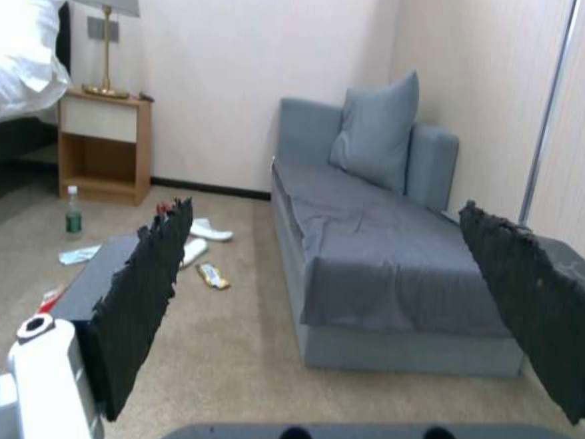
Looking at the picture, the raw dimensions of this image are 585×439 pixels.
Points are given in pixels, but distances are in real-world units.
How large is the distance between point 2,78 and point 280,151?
139.1cm

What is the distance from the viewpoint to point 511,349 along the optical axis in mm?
1073

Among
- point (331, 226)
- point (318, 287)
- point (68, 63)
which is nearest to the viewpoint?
point (318, 287)

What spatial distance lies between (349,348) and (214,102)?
163.8 cm

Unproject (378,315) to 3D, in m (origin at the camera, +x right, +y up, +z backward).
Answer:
(0.246, -0.205, -0.918)

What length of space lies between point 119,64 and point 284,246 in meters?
1.496

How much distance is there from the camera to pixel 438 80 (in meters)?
1.692

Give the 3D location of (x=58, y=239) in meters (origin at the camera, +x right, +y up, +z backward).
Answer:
(-1.005, -0.064, -1.405)

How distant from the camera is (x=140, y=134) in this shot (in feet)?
6.086

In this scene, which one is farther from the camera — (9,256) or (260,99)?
(260,99)

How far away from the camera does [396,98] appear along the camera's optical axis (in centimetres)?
167.8

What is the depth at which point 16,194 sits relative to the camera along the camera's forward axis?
5.591 feet

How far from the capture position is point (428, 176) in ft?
5.013

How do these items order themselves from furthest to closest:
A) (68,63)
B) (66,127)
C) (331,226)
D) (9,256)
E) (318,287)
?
1. (68,63)
2. (66,127)
3. (9,256)
4. (331,226)
5. (318,287)

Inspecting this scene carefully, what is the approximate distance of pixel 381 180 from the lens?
1.744 metres

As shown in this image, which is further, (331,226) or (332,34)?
(332,34)

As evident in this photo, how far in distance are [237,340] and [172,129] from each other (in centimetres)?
148.2

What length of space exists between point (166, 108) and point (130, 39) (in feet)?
1.201

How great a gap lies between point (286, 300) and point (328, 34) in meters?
1.516

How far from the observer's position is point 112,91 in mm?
1794

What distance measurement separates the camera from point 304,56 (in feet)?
7.243

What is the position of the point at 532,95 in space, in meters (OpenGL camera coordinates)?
(0.851, 0.330, -1.115)

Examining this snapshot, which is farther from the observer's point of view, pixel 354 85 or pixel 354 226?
pixel 354 85
